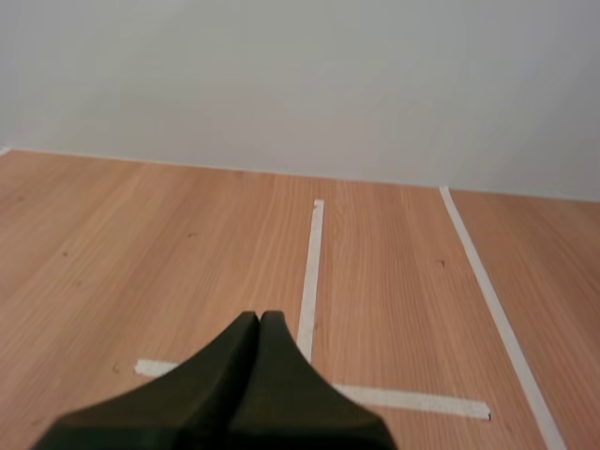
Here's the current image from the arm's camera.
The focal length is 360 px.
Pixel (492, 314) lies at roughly 31 cm from the camera.
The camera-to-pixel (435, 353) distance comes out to 28 cm.
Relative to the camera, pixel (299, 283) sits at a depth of 33 cm.
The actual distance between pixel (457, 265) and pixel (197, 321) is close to 25 cm.
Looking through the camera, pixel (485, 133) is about 44 cm away.
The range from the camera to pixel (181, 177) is 47 cm.
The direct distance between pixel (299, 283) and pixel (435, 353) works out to 13 cm.
